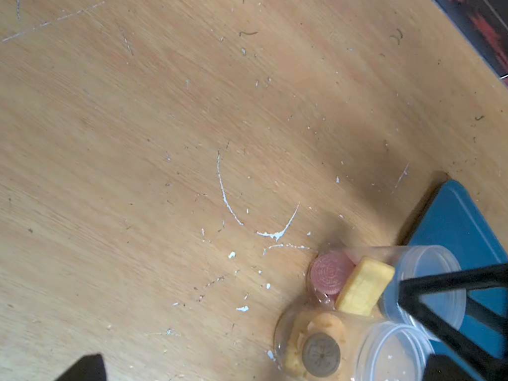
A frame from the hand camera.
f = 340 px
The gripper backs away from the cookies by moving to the left.
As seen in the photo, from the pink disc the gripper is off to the left.
